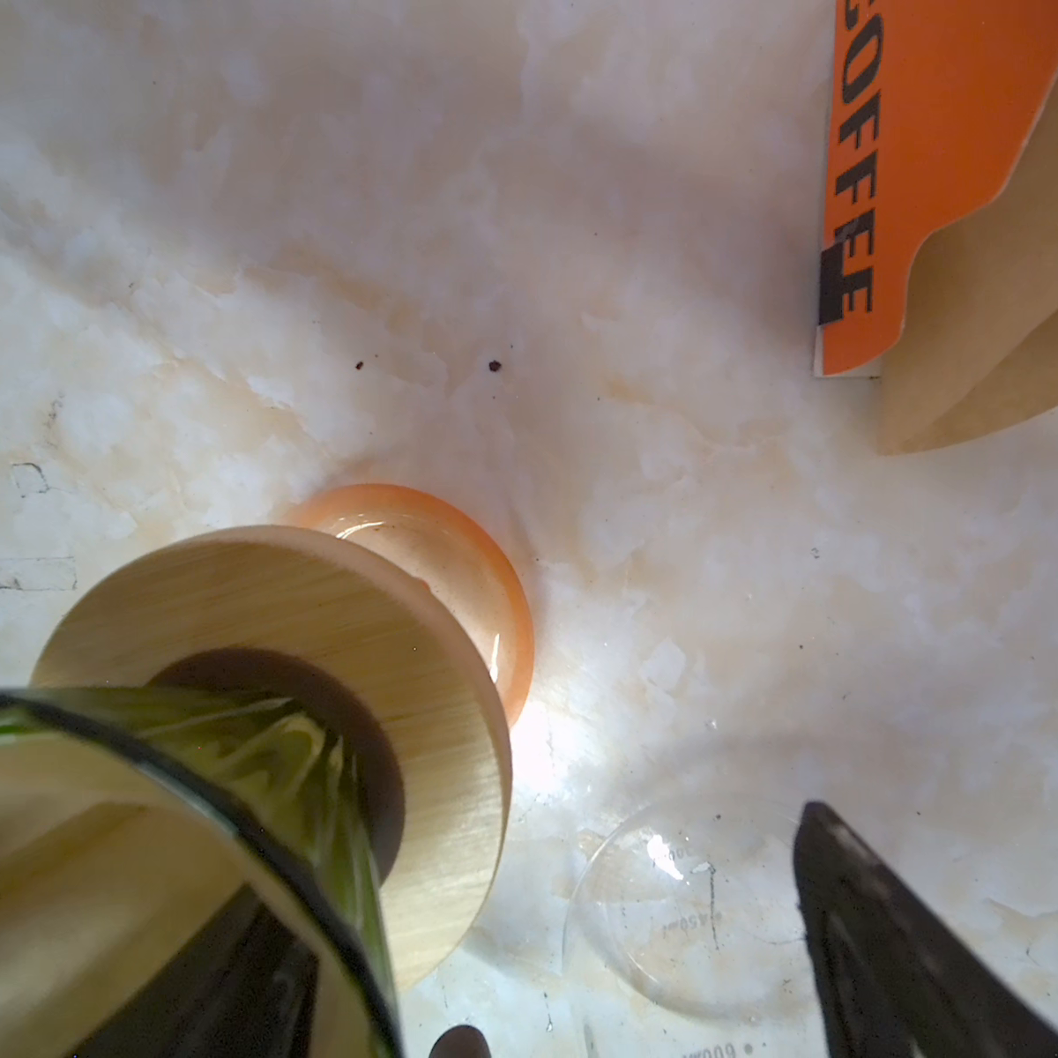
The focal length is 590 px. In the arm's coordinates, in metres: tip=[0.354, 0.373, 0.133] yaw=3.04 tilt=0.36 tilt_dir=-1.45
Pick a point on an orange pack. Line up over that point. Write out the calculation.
Orange pack: at (945, 71)
Going straight down, the gripper lands at: (586, 613)
Offset right in the picture ≈ 0.078 m
Offset up in the picture ≈ 0.131 m
Picture right, in the arm's axes = (cos(yaw), sin(yaw)) = (cos(3.04), sin(3.04)) = (-0.995, 0.101)
Picture up, in the arm's axes = (-sin(yaw), cos(yaw)) = (-0.101, -0.995)
Move = offset right × picture right + offset up × picture up = 0.078 × (-0.995, 0.101) + 0.131 × (-0.101, -0.995) = (-0.091, -0.122) m
New position = tip + move = (0.354, 0.373) + (-0.091, -0.122) = (0.263, 0.251) m
Distance to move = √((-0.091)² + (-0.122)²) = 0.152 m
Already lined up (within 0.02 m)? 0.152 ≥ 0.02, so no
